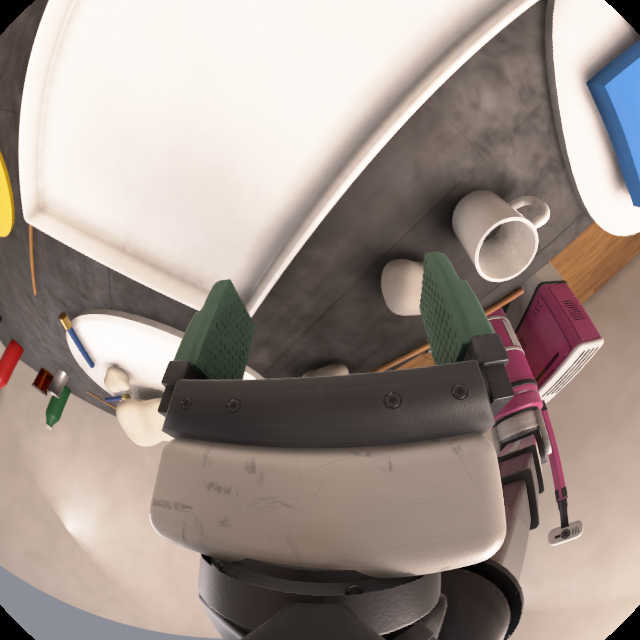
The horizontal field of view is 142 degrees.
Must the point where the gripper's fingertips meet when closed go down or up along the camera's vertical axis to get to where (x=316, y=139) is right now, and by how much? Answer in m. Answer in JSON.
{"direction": "up", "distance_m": 0.158}

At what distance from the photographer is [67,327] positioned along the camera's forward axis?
1.309 ft

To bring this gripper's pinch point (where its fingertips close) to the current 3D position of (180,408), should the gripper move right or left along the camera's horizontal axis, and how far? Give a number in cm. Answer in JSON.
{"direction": "left", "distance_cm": 4.8}

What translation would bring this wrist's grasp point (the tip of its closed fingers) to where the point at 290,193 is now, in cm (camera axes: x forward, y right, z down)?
(11.9, -3.6, -12.0)

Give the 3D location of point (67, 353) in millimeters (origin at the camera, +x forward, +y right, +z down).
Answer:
(595, -891, 118)

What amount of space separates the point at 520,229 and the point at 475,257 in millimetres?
81

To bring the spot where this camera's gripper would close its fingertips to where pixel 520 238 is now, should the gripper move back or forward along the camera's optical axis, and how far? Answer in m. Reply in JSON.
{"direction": "forward", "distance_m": 0.087}

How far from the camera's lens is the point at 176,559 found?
1.338m

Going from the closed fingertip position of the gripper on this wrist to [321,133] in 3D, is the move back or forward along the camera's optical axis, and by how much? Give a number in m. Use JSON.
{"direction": "forward", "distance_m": 0.069}

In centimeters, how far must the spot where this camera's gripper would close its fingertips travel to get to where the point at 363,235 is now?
18.7

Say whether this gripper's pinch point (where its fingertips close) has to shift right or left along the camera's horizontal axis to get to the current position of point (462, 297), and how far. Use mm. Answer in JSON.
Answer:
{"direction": "right", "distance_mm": 48}

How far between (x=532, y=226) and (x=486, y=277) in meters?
0.075

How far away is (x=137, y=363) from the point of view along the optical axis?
51.5 centimetres

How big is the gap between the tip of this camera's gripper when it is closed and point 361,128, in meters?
0.181

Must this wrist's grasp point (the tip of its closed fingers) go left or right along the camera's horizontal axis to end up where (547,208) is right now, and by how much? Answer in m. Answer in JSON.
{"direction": "right", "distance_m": 0.230}

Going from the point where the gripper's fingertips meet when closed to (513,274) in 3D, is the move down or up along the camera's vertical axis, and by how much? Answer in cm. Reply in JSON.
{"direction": "up", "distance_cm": 3.6}

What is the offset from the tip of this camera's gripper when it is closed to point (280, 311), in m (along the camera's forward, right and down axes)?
(0.264, -0.066, 0.001)

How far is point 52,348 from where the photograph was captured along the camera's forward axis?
23.18 inches

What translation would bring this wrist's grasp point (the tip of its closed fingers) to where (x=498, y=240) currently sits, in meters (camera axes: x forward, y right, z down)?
(0.124, 0.215, -0.084)

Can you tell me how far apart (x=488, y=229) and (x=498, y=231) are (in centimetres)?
10.0
